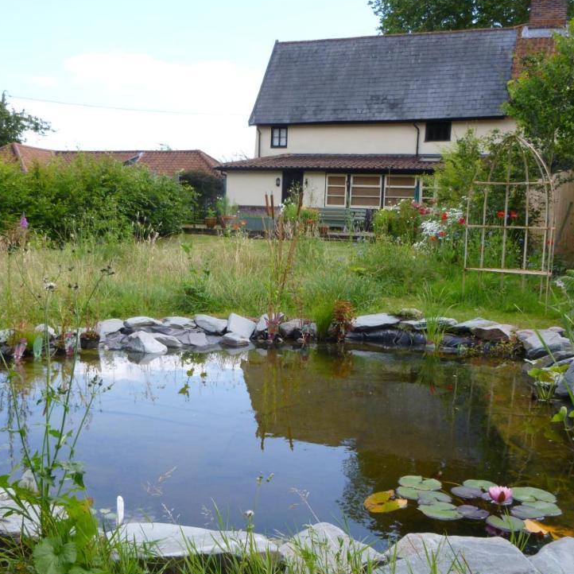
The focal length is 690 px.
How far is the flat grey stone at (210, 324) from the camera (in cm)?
686.3
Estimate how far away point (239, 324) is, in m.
6.820
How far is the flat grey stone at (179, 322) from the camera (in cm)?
687.1
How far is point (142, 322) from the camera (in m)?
6.754
